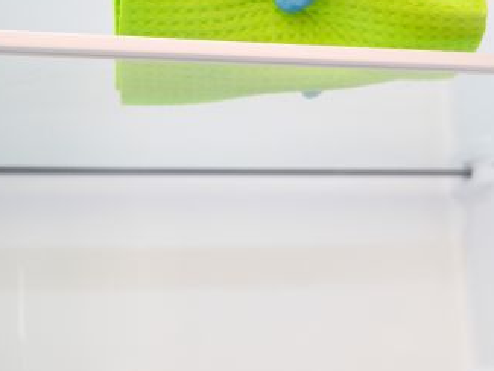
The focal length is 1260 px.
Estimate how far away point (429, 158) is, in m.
0.974
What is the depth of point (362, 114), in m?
0.966
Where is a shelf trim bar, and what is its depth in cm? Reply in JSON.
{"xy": [171, 172], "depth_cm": 91.3}
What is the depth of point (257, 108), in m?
0.937
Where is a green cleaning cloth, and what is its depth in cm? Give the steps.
Location: (260, 19)
Opposite edges: (117, 34), (485, 15)
Apparent size = √((485 − 117)² + (34 − 15)²) = 368 px
Physical size ≈ 20.8 cm
Depth = focal length × physical size / apparent size = 1260 × 20.8 / 368 = 71.2 cm
